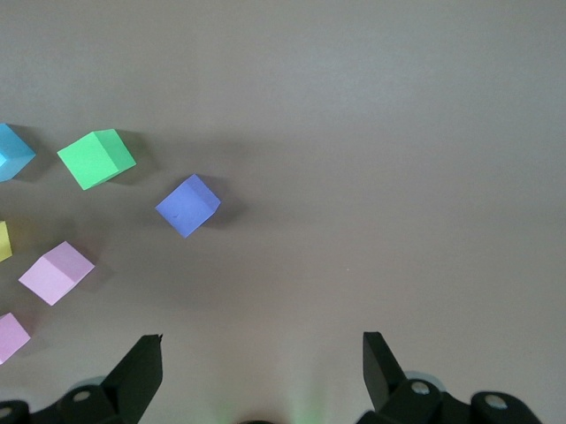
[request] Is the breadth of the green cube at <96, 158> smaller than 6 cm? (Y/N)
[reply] N
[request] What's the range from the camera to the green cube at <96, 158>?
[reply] 458 mm.
